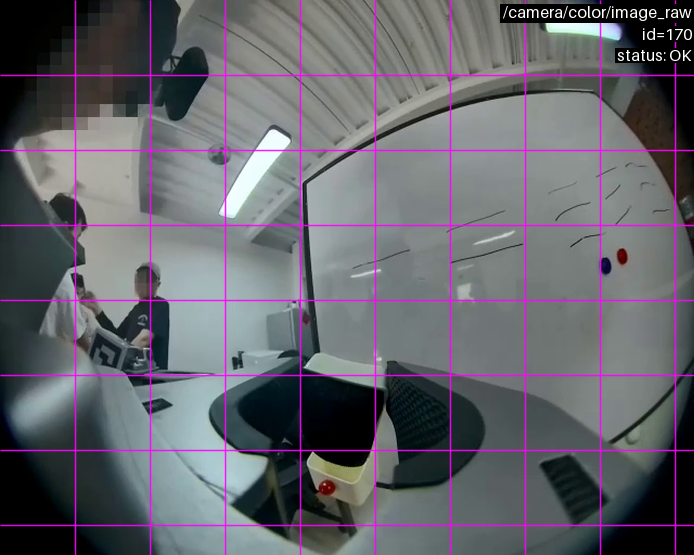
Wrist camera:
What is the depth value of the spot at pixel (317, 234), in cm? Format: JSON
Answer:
{"result_cm": 44}
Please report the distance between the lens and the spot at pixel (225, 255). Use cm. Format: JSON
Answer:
{"result_cm": 218}
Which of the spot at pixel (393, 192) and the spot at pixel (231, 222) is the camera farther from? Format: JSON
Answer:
{"result": "spot at pixel (231, 222)"}
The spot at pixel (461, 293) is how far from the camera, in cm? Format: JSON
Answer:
{"result_cm": 25}
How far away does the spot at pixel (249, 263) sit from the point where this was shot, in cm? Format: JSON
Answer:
{"result_cm": 249}
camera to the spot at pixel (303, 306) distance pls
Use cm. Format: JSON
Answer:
{"result_cm": 288}
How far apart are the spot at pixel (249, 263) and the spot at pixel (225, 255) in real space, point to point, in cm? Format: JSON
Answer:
{"result_cm": 43}
